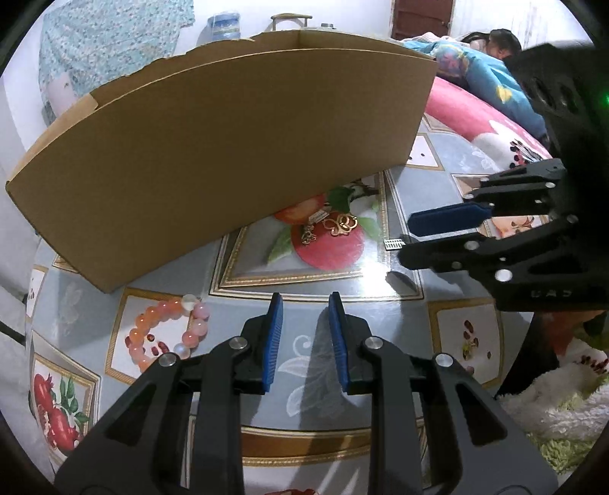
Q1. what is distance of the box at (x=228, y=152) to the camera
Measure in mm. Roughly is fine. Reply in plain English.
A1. Estimated at 110 mm.

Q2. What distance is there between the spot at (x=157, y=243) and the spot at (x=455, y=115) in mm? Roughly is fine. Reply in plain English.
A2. It comes to 412 mm.

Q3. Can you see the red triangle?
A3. No.

